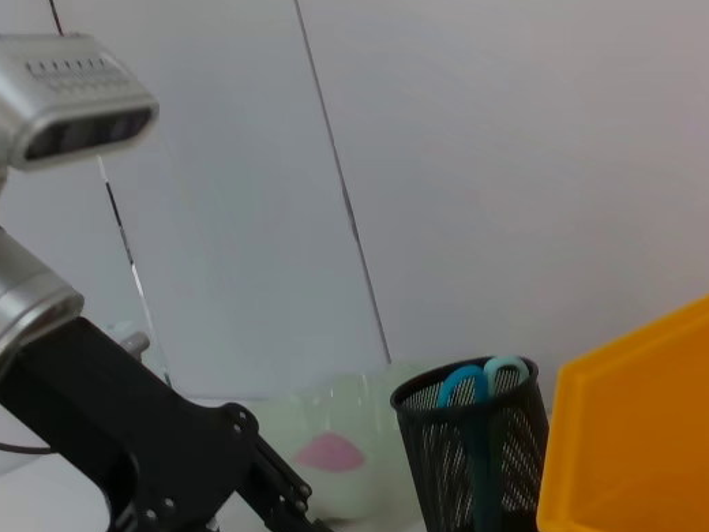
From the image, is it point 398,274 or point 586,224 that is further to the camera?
point 398,274

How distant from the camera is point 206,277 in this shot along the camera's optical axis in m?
0.941

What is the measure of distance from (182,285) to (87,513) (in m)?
0.325

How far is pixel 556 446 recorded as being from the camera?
37.5 centimetres

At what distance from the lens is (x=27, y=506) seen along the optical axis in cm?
78.5

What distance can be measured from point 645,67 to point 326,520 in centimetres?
36.8

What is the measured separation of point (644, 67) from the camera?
535 mm

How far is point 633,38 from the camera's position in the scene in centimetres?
53.5

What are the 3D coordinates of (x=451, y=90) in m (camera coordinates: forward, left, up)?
(0.639, -0.075, 0.135)

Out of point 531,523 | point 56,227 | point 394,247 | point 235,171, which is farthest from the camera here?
point 56,227

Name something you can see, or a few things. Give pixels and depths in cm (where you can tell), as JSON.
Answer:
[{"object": "black mesh pen holder", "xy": [477, 489]}, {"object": "pale green fruit plate", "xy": [355, 474], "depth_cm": 52.0}, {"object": "pink peach", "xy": [334, 453], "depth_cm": 57.6}]

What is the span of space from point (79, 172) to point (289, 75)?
37.5 centimetres

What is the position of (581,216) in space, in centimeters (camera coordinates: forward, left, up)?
(59.4, -16.2, 3.5)

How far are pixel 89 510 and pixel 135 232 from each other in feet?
1.274

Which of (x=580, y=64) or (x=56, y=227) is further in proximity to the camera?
(x=56, y=227)

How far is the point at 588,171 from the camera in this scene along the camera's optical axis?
581 millimetres

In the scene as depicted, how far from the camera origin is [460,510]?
0.432 m

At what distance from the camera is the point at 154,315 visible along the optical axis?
41.07 inches
